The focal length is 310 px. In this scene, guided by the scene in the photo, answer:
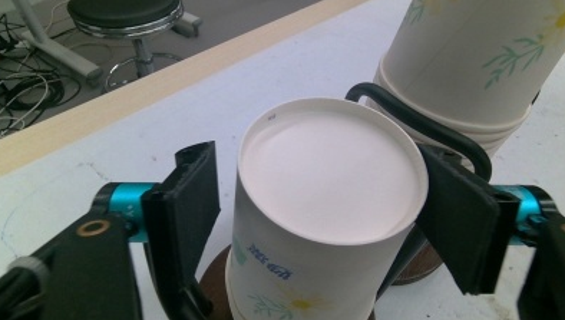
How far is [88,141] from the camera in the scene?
27.4 cm

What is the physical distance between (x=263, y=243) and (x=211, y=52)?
375 millimetres

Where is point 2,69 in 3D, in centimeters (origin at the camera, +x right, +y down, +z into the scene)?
(-118.4, -38.2, 130.8)

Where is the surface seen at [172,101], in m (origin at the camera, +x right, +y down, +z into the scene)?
(-0.111, -0.060, 0.316)

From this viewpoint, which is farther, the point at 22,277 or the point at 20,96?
the point at 20,96

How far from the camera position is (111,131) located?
0.931 feet

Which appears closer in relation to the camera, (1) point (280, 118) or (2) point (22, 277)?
(2) point (22, 277)

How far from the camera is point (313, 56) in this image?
38.3cm

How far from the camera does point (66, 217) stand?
0.225m

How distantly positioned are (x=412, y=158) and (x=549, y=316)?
4.2 centimetres

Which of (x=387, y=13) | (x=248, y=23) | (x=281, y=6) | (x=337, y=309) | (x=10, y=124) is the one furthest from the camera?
(x=281, y=6)

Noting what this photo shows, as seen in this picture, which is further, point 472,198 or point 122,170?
point 122,170

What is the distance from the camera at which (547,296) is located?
0.209 feet

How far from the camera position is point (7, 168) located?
0.262 meters

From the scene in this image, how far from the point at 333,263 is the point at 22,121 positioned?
1432 mm

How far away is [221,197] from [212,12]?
71.46 inches

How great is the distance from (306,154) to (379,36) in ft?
1.283

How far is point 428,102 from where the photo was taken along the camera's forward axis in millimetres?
131

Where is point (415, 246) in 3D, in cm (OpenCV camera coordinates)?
(4.8, 3.1, 11.2)

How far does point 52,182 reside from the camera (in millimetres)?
244

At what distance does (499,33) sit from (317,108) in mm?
68

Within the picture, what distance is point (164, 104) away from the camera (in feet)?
1.023

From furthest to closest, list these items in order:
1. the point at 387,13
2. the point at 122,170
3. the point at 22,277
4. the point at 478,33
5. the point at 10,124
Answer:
the point at 10,124 > the point at 387,13 > the point at 122,170 > the point at 478,33 > the point at 22,277
